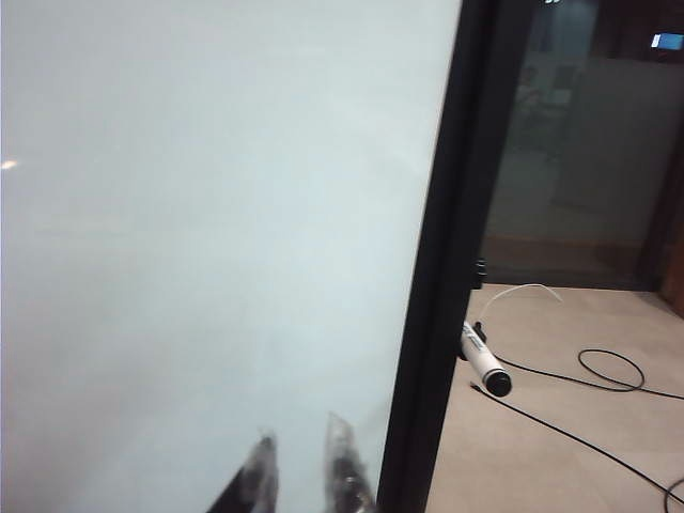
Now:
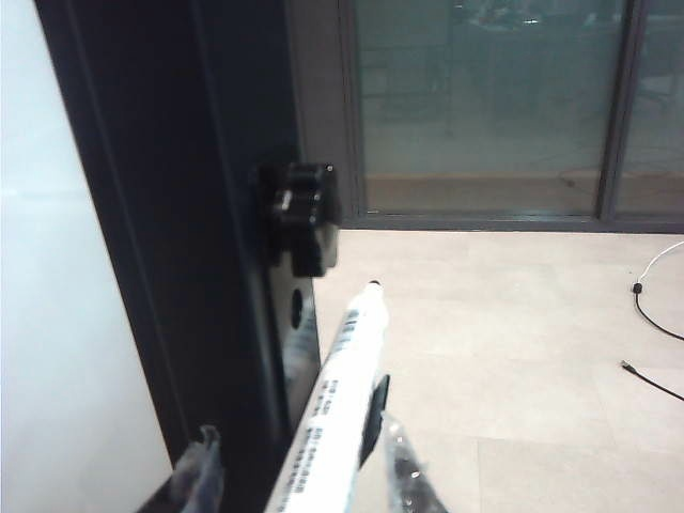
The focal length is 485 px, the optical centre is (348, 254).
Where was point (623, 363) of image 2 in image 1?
[471, 384]
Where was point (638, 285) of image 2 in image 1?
[478, 324]
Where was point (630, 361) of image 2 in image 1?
[476, 382]
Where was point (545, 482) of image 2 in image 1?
hidden
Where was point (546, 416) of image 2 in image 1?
hidden
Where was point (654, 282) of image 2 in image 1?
[490, 321]
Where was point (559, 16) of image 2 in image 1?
hidden
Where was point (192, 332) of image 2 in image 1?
[450, 298]
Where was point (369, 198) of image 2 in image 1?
hidden
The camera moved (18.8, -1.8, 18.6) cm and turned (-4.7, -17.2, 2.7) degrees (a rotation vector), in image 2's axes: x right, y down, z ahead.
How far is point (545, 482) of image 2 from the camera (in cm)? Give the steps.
Match in image 1: hidden, so can't triangulate
Depth by eye: about 108.6 cm
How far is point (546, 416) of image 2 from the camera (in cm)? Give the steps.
Match in image 1: hidden, so can't triangulate
Depth by eye: about 126.0 cm
